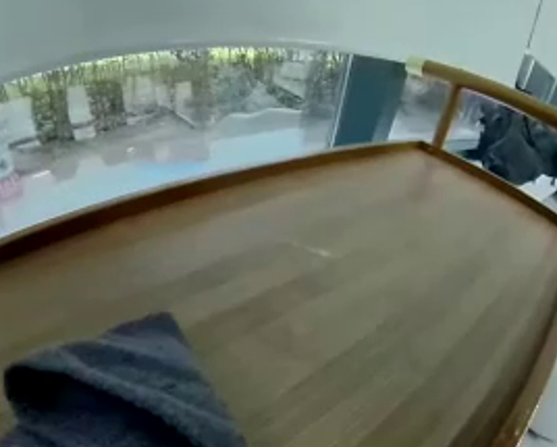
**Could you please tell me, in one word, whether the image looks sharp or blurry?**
Blurry

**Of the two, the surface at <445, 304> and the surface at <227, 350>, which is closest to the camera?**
The surface at <227, 350>.

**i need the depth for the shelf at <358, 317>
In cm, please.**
19.3 cm.

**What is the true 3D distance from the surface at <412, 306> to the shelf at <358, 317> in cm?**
4.6 cm.

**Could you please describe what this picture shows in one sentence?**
A dark grey-blue cloth lies on a brown wooden surface with a raised rim, with a window looking out on greenery behind it.

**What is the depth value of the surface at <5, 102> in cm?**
44.6 cm.

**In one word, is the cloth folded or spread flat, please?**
Folded

